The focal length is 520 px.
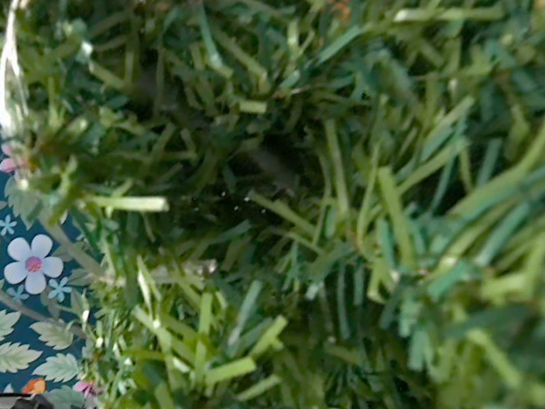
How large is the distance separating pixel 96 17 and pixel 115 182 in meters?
0.031

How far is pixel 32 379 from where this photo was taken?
78.0cm

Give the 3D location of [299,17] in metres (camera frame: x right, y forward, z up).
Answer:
(0.005, 0.113, 0.035)

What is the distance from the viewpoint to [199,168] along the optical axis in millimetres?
113

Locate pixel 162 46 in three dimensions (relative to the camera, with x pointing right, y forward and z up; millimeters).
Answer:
(-24, 112, 31)

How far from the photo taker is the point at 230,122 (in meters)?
0.115

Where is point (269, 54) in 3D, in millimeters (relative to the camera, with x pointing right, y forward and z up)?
(-1, 113, 28)

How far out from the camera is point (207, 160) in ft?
0.373

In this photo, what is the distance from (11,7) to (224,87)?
4.4cm

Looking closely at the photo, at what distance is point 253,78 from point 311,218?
0.031m

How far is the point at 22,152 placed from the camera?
8.9cm

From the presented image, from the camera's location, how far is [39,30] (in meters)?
0.094

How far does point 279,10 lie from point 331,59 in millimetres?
15

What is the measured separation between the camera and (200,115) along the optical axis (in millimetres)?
115

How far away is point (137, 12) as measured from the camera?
0.110m

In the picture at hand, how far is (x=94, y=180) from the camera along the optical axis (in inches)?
3.69
